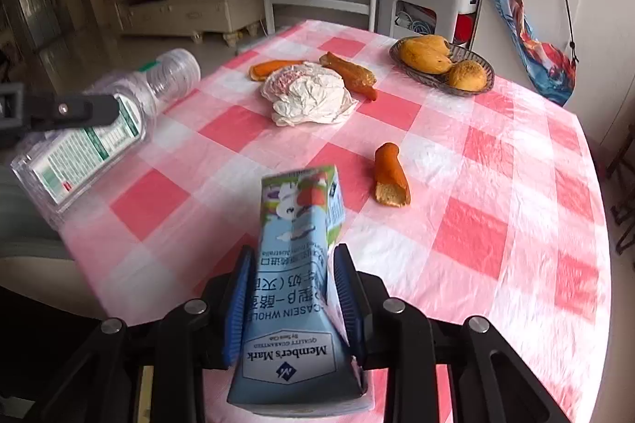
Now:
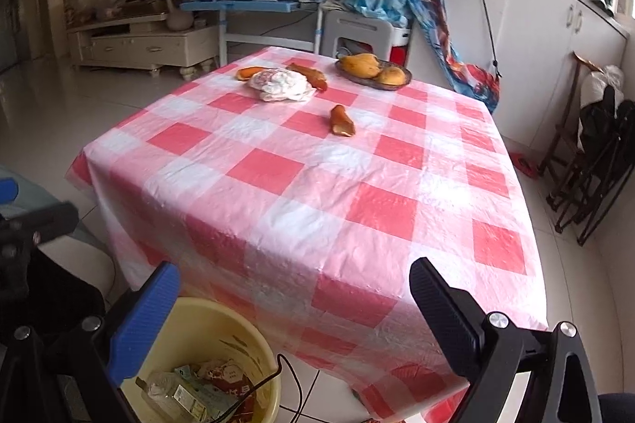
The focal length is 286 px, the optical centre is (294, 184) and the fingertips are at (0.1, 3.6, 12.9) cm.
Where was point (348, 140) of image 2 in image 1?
[396, 216]
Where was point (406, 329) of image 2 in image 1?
out of view
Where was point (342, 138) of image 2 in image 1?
[388, 211]
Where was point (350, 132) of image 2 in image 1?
[401, 200]
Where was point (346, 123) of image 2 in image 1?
[395, 184]
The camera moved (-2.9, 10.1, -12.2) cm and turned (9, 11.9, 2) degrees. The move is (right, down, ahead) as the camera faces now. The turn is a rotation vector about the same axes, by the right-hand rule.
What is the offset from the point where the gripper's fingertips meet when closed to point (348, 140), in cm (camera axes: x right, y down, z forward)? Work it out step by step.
Same point in image 1: (396, 216)
Lens distortion: small
With the camera's turn undone = (396, 216) rotated by (-9, -11.9, -2) degrees = (336, 257)
Parallax in y = 257 - 140 = 117 px
Pixels from centre = 257 - 184 = 73 px
Depth = (focal length · move down - pixels from centre · move ahead) / parallax = (286 · 10.1 - 73 · (-12.2)) / 117 = (2888.6 - (-890.6)) / 117 = 3779.2 / 117 = 32.3 cm
Right of the camera = (x - centre x) · depth / focal length = (348 - 294) · 32.3 / 286 = 6.1 cm
Down from the camera = (y - centre y) · depth / focal length = (140 - 184) · 32.3 / 286 = -5.0 cm
From the fingertips = (right, down, depth) - fingertips = (6.1, -5.0, 32.3) - (0.1, 3.6, 12.9) = (6.0, -8.6, 19.4) cm
Between the fingers? no
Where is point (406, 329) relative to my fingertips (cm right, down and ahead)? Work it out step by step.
Same point in image 1: out of view, so can't triangulate
Estimated depth ≈ 17.9 cm
Right of the camera ≈ 8.3 cm
Down from the camera ≈ 10.8 cm
From the fingertips = (right, down, depth) - fingertips = (8.3, 10.8, 17.9) - (0.1, 3.6, 12.9) = (8.2, 7.2, 5.0) cm
Between the fingers? no
